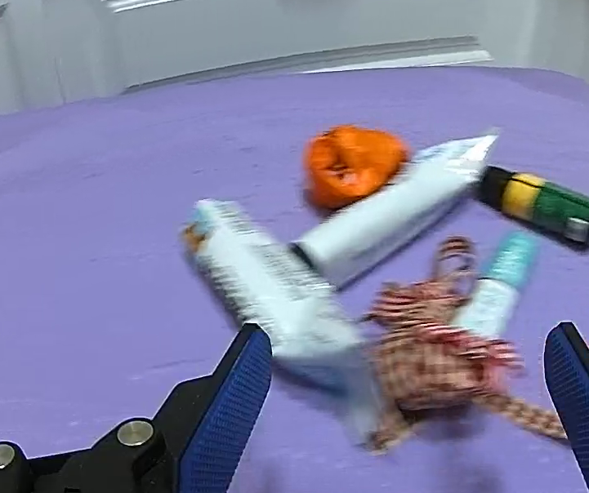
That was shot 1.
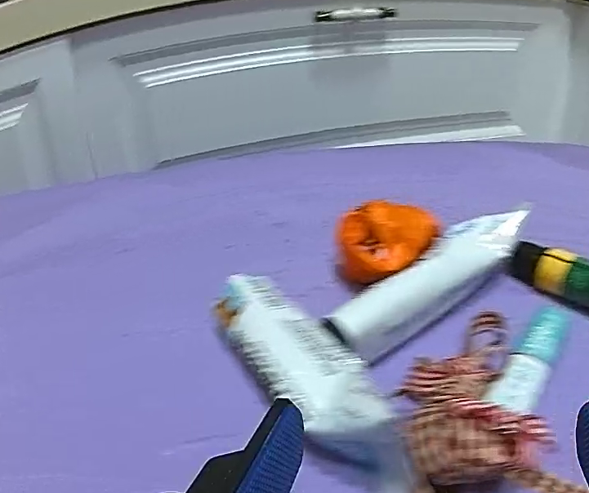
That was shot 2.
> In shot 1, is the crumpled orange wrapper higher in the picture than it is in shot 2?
yes
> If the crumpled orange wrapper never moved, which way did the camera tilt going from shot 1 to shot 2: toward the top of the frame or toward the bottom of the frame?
toward the top of the frame
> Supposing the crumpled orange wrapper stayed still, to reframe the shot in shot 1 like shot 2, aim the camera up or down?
up
